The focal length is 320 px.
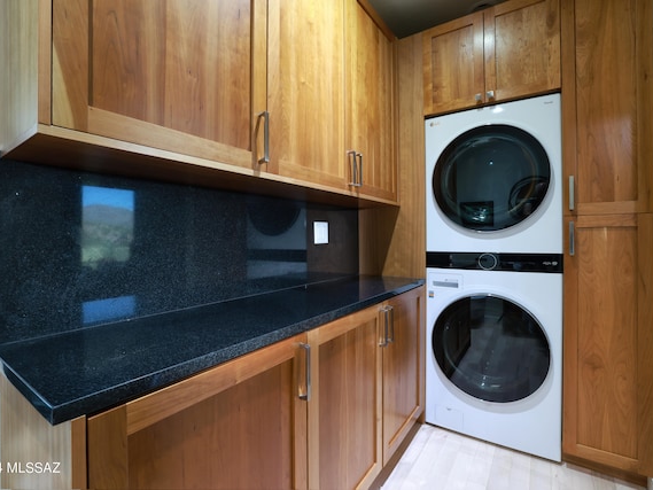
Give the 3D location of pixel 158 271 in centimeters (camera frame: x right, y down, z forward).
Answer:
(-58, 9, 111)

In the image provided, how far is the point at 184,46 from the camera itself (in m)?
0.83

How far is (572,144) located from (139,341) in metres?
1.91

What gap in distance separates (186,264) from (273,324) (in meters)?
0.47

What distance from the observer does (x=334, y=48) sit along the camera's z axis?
4.52 ft

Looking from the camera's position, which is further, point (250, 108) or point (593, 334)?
point (593, 334)

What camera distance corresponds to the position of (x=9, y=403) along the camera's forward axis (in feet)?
2.48

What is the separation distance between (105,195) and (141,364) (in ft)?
2.01

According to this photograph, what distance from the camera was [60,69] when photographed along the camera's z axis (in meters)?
0.62

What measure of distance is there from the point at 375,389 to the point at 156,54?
138cm

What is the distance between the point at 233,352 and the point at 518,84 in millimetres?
1815

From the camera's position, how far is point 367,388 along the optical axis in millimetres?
1317

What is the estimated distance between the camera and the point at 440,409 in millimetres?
1847

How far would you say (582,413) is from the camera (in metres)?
1.52

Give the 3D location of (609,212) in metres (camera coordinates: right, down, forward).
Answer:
(1.28, -0.14, 1.45)

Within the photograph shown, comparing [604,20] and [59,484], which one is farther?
[604,20]

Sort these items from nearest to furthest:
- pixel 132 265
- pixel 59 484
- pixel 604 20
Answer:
pixel 59 484 → pixel 132 265 → pixel 604 20

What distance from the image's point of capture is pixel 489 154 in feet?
5.53

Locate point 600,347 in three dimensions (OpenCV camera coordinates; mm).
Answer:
(1262, 470, 1476)

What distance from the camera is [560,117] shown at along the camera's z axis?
154cm

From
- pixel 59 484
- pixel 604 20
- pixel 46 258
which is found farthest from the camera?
pixel 604 20

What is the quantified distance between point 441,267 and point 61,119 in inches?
67.7
